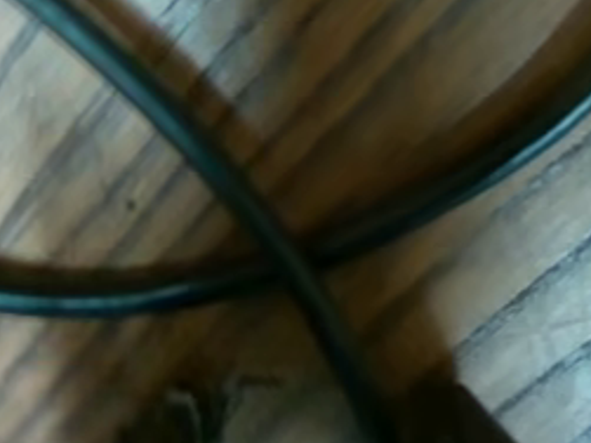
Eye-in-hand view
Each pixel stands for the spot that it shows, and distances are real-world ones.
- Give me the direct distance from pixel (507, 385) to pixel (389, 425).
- 1.5 cm
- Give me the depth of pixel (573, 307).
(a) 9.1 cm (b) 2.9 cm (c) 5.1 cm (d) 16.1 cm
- a
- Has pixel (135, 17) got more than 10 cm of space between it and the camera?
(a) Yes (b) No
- b
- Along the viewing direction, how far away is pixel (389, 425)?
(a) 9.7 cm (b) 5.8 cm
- a
